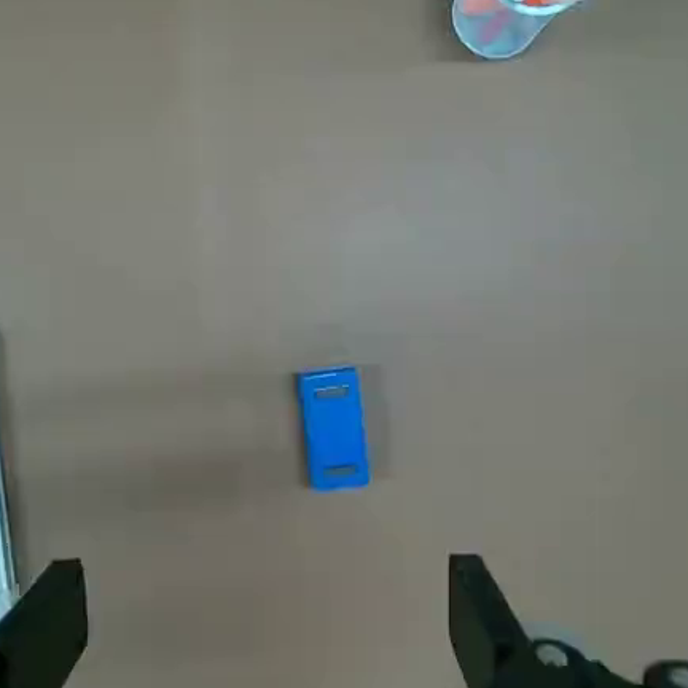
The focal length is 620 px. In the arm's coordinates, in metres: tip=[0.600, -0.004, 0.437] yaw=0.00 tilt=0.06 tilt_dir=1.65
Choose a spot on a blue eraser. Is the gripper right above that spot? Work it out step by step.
Blue eraser: at (330, 389)
Going straight down, the gripper lands at: (300, 381)
Error right in the image: about 0.026 m
Error up in the image: about -0.007 m
Image right, in the arm's axes = (cos(yaw), sin(yaw)) = (cos(0.00), sin(0.00)) = (1.000, 0.000)
Image up, in the arm's axes = (-sin(yaw), cos(yaw)) = (0.000, 1.000)
Move = error right * image right + error up * image up = 0.026 * (1.000, 0.000) + (-0.007) * (0.000, 1.000) = (0.026, -0.007) m
Goal = tip + move = (0.600, -0.004) + (0.026, -0.007) = (0.626, -0.011) m
Distance to move = sqrt(0.026^2 + (-0.007)^2) = 0.027 m
Lined up (within 0.02 m)? 0.027 >= 0.02, so no
